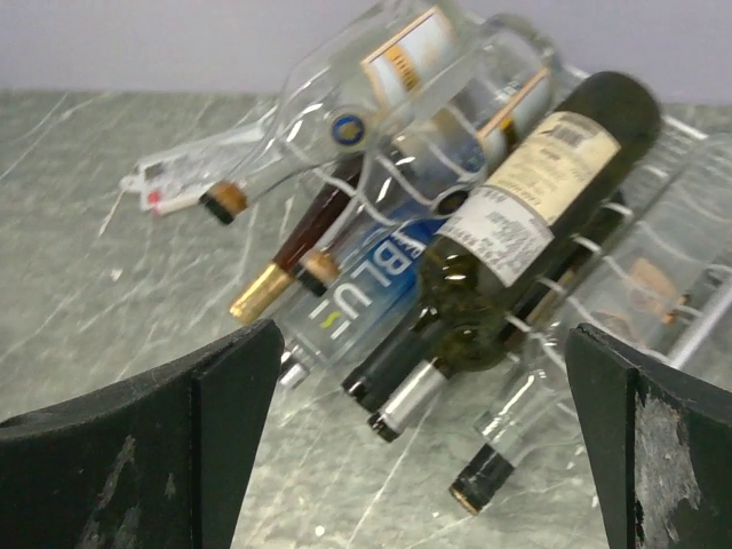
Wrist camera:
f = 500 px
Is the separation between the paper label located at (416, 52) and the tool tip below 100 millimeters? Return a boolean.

false

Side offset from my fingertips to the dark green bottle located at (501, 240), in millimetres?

The left-right offset of the dark green bottle located at (501, 240) with respect to the end effector is 43 millimeters to the right.

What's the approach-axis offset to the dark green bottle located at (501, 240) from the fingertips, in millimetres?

Depth-wise, along the approach, the dark green bottle located at (501, 240) lies in front of the fingers by 133 millimeters.

